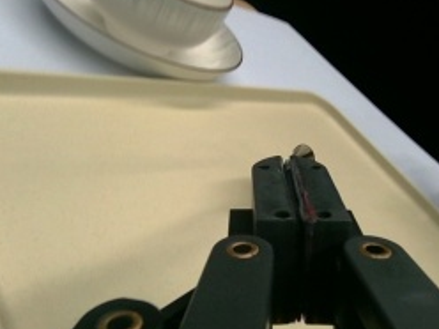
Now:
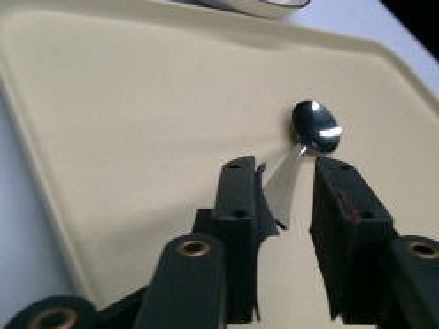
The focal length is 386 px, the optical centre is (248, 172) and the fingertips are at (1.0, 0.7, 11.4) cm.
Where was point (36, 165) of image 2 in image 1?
out of view
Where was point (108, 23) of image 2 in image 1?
[45, 102]
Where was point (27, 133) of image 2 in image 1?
out of view
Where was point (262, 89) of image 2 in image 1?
[199, 148]
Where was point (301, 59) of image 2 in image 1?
[237, 115]
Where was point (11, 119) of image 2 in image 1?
out of view
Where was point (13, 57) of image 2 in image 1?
out of view
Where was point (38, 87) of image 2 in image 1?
out of view
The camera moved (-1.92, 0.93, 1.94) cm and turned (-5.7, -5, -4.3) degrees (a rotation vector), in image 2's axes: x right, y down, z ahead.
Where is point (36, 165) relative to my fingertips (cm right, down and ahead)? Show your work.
Match in image 1: out of view, so can't triangulate
Depth ≈ 12.4 cm
Right of the camera = (x - centre x) × depth / focal length = (36 - 248) × 12.4 / 386 = -6.8 cm
Down from the camera = (y - centre y) × depth / focal length = (165 - 172) × 12.4 / 386 = -0.2 cm
From the fingertips = (right, down, depth) - fingertips = (-6.8, -0.2, 12.4) - (1.0, 0.7, 11.4) = (-7.8, -0.9, 1.0) cm
Between the fingers? no
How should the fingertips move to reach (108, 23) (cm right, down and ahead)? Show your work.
Match in image 1: (45, 102)
Lens distortion: small
Without the rotation = (45, 102) rotated by (5.7, 5, 4.3) degrees = (89, 51)
Shift in y = 51 - 23 = 28 px
Pixels from centre = 51 - 172 = -121 px
Depth = (focal length × move down - pixels from centre × move ahead) / shift = (386 × 0.93 - (-121) × 1.94) / 28 = (358.98 - (-234.74)) / 28 = 593.72 / 28 = 21.2 cm
Right of the camera = (x - centre x) × depth / focal length = (108 - 248) × 21.2 / 386 = -7.7 cm
Down from the camera = (y - centre y) × depth / focal length = (23 - 172) × 21.2 / 386 = -8.2 cm
From the fingertips = (right, down, depth) - fingertips = (-7.7, -8.2, 21.2) - (1.0, 0.7, 11.4) = (-8.7, -8.9, 9.8) cm
Between the fingers? no
